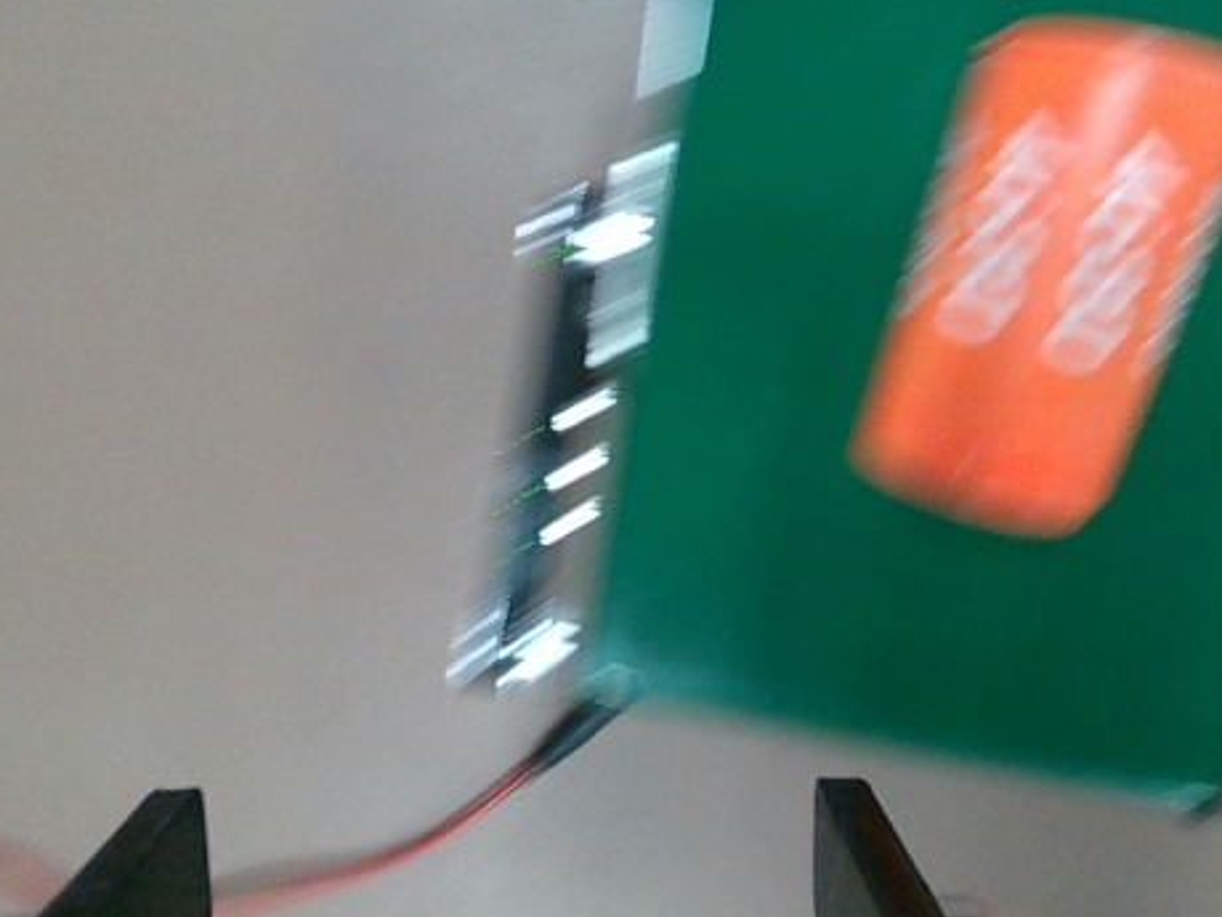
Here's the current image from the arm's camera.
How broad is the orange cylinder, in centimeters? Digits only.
5
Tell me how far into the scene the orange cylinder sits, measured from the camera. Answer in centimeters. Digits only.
20
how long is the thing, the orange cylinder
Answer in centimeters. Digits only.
10
